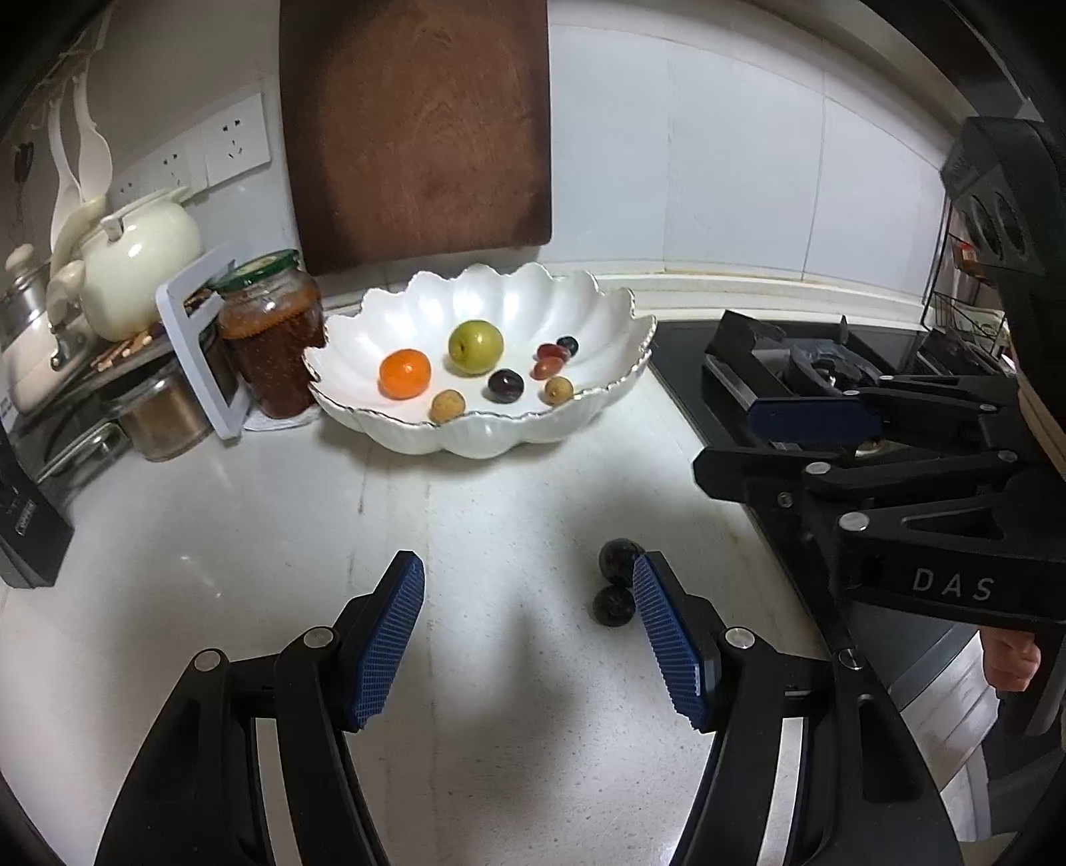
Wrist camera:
Given the location of the brown wooden board at (414, 126), the move that brings the bowl at (467, 433) there in camera terms is 3.0 inches to the left, 11.9 inches up and 2.6 inches forward.
In the camera's frame, moving the brown wooden board at (414, 126) to where the green fruit at (474, 347) is takes 2.5 inches to the right, 8.8 inches down and 1.8 inches forward.
